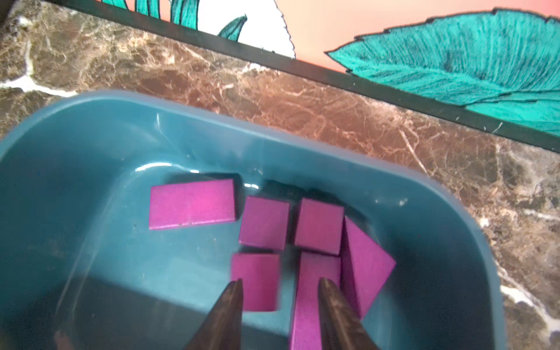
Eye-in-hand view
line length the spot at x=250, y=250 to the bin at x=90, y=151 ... 12 cm
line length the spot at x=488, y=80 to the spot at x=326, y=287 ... 25 cm
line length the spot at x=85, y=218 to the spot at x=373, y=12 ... 27 cm
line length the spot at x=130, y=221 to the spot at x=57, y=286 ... 5 cm
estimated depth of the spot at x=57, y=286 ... 13 cm
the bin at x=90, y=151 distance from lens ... 12 cm
